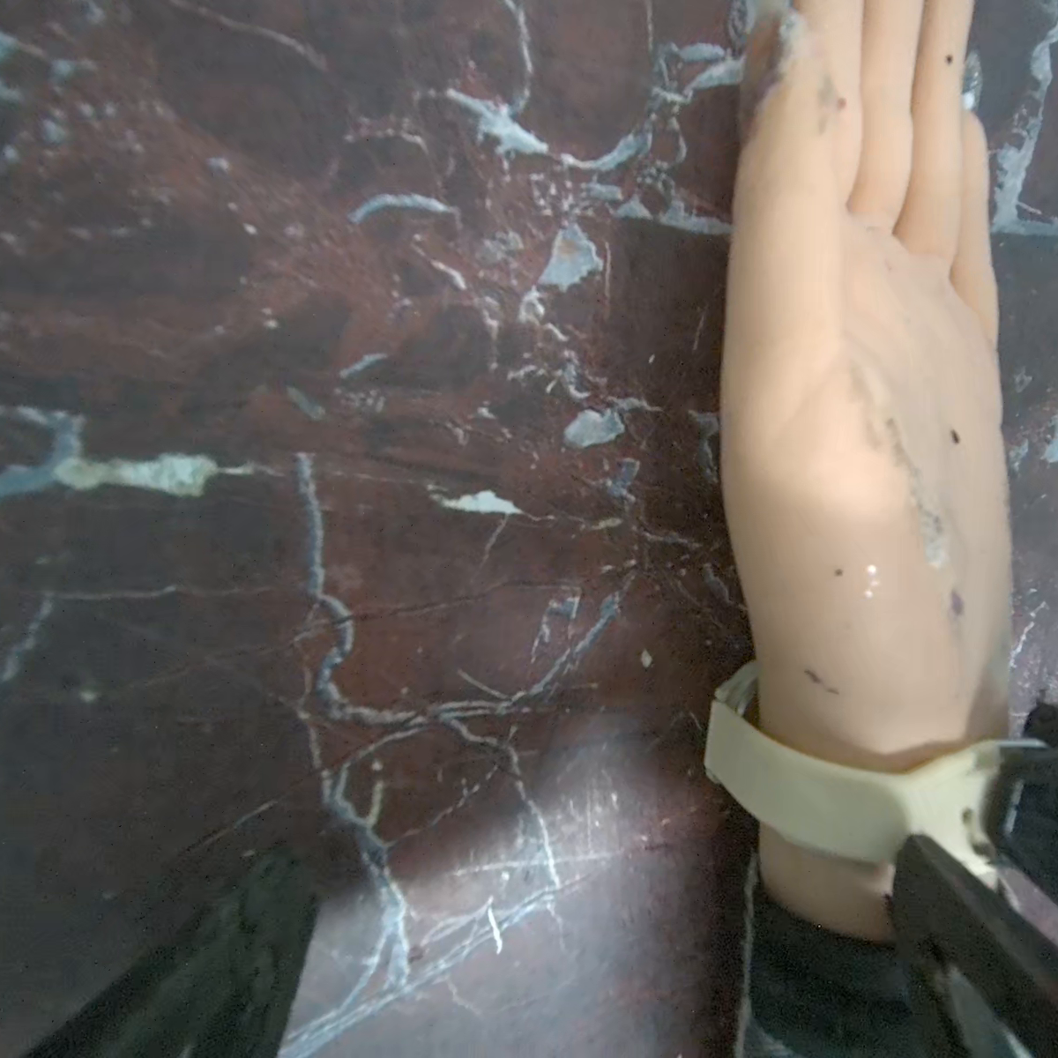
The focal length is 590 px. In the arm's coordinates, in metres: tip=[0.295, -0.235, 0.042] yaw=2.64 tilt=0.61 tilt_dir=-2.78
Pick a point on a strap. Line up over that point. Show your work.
Strap: pixel (837, 809)
Where the gripper would land: (538, 790)
Gap right in the picture ≈ 0.038 m
Gap up in the picture ≈ 0.006 m, ignoring height (the point only appears below the landing spot because of the viewpoint)
Picture right, in the arm's axes = (cos(yaw), sin(yaw)) = (cos(2.64), sin(2.64)) = (-0.877, 0.481)
Picture up, in the arm's axes = (-sin(yaw), cos(yaw)) = (-0.481, -0.877)
Move = gap right × picture right + gap up × picture up = 0.038 × (-0.877, 0.481) + 0.006 × (-0.481, -0.877) = (-0.036, 0.013) m
Target = tip + move = (0.295, -0.235) + (-0.036, 0.013) = (0.259, -0.222) m
Distance to move = √((-0.036)² + 0.013²) = 0.038 m
Lined up to begin with (within 0.02 m)? 0.038 ≥ 0.02, so no
